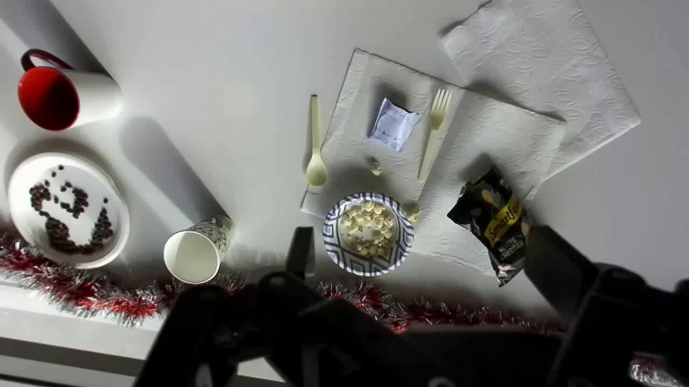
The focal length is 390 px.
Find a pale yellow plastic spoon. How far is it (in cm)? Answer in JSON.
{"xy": [316, 167], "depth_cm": 65.7}
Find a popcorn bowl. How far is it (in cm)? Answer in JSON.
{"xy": [334, 244], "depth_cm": 66.5}
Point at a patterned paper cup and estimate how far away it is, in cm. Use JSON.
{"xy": [215, 236], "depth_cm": 62.1}
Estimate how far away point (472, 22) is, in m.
0.574
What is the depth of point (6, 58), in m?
0.649
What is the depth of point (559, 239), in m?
0.142
